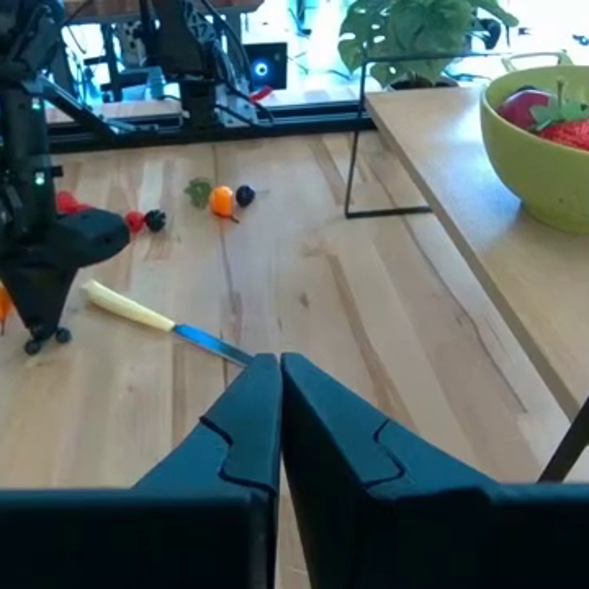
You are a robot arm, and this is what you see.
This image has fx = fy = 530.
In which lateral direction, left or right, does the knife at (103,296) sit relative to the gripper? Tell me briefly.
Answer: My answer: left.
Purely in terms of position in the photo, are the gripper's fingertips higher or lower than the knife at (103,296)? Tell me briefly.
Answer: The gripper's fingertips are lower in the photo.
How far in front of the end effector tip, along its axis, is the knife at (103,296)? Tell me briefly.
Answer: Close to 15.1 in.
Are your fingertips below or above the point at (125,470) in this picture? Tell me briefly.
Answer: In the picture, the fingertips are above the point at (125,470).
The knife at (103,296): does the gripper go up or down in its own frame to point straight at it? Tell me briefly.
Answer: It's down in the gripper's frame.
